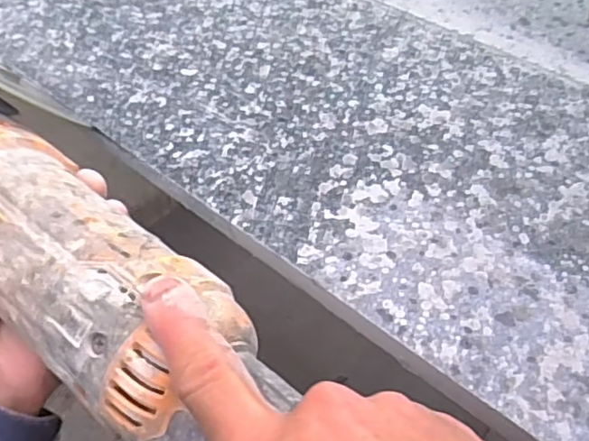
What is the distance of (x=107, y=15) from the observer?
0.444 meters

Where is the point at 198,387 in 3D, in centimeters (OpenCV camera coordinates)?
(-2.9, 5.3, 19.7)

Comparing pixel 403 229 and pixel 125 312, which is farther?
pixel 403 229

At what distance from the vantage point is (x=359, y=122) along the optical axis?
34.0 cm

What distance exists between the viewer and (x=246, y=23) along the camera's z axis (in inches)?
16.64

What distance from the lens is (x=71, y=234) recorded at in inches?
10.10

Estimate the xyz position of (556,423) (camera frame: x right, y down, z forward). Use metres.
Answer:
(0.097, 0.076, 0.211)

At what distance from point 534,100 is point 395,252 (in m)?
0.143

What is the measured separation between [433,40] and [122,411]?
0.963ft

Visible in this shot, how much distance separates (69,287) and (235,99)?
16.6 centimetres

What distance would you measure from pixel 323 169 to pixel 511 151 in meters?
0.102

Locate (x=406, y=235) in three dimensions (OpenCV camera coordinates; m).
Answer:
(0.053, 0.007, 0.280)

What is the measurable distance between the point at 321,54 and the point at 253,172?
0.114 m

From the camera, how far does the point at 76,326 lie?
23.2 centimetres

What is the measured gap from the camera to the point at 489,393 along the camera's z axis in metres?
0.223

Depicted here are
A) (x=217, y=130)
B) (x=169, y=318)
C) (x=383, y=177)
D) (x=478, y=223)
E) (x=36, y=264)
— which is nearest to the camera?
(x=169, y=318)

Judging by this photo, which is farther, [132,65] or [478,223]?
[132,65]

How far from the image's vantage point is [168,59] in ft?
1.310

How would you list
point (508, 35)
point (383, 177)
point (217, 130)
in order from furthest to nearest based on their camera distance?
point (508, 35)
point (217, 130)
point (383, 177)

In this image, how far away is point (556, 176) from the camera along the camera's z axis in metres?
0.294

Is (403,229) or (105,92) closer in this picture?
(403,229)

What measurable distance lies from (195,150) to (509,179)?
169 millimetres

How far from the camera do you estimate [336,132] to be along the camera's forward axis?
0.336m
